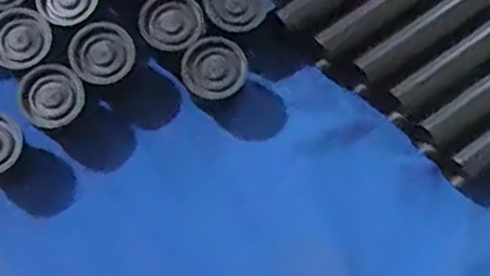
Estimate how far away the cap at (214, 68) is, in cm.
35.7
